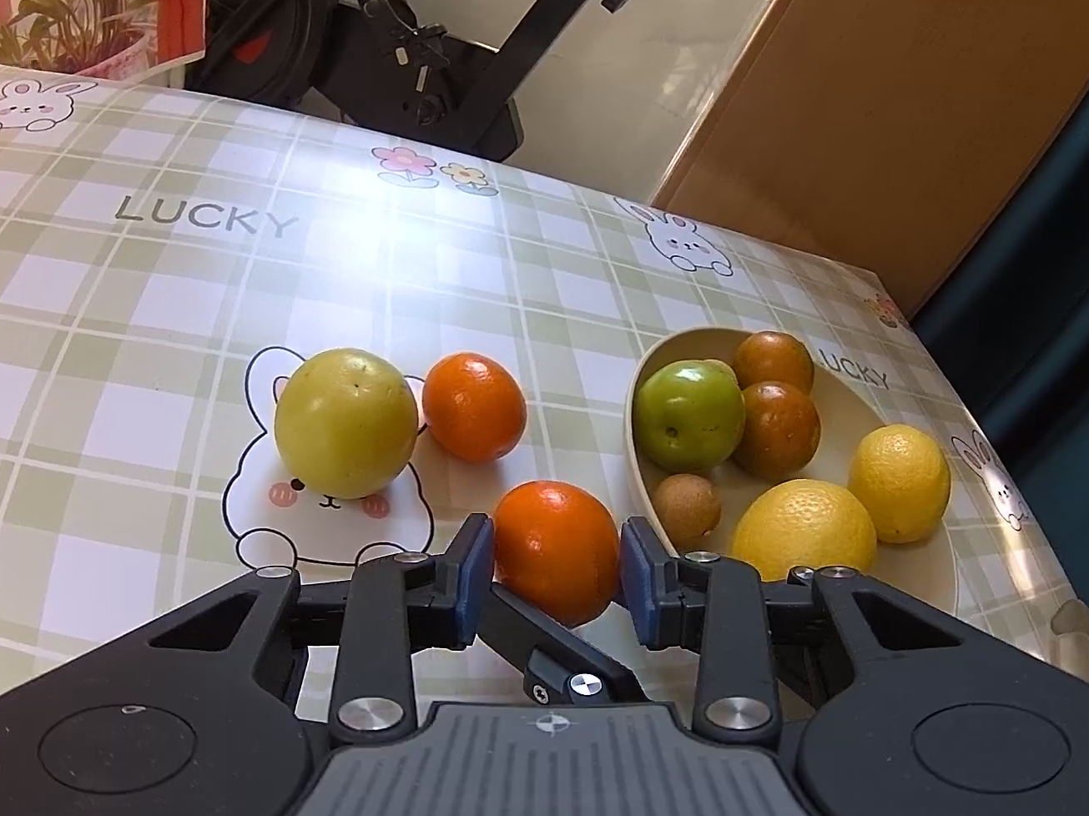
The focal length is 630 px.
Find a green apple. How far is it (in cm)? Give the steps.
Position in the image: (689, 411)
Edge pixels: (632, 416), (744, 416)
Apparent size = 744 - 632 = 112 px
Real size ~ 4.6 cm
Depth = focal length * real size / apparent size = 630 * 4.6 / 112 = 25.9 cm
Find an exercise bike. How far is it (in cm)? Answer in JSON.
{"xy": [281, 35], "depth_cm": 91.9}
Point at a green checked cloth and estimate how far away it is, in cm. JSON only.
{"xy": [123, 264], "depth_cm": 21.9}
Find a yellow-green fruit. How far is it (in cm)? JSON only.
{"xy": [898, 468], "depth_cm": 26.5}
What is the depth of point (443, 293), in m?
0.292
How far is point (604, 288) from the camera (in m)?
0.350
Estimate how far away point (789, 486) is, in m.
0.225
